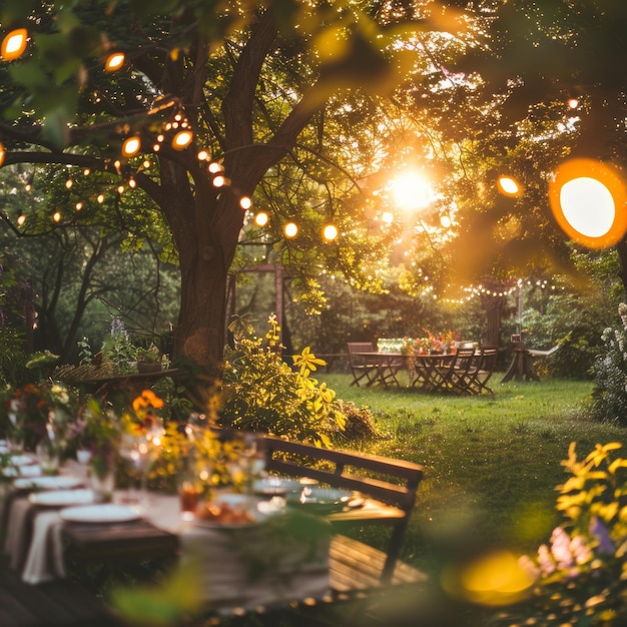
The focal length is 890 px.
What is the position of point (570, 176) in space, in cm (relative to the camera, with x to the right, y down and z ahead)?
(154, -82, 537)

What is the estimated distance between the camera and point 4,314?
46.8 ft

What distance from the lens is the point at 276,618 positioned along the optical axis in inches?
126

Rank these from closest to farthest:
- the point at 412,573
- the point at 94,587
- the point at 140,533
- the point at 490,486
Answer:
the point at 140,533
the point at 412,573
the point at 94,587
the point at 490,486

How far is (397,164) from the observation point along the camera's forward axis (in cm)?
1208

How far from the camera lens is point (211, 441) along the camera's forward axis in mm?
3623

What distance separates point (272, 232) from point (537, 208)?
176 inches

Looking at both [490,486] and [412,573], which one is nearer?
[412,573]

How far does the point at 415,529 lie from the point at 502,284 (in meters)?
17.9

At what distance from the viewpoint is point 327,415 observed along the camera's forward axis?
10094 mm

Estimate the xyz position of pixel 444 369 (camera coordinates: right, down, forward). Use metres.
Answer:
(2.68, 1.14, 18.36)

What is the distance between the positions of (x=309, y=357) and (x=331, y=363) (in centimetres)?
1554

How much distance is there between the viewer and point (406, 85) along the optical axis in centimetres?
962

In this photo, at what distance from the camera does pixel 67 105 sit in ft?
9.05

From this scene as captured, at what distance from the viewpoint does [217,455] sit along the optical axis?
362 centimetres

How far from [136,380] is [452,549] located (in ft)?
12.6

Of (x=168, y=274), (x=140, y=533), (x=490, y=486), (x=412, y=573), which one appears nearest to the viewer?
(x=140, y=533)

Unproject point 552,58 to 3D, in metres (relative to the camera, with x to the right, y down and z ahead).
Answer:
(1.95, -2.08, 7.31)

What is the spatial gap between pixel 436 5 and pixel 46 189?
254 inches

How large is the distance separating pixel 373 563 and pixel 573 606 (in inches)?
37.0

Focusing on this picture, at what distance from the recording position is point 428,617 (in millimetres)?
4230

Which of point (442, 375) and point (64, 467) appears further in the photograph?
point (442, 375)

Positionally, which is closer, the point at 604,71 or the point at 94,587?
the point at 94,587
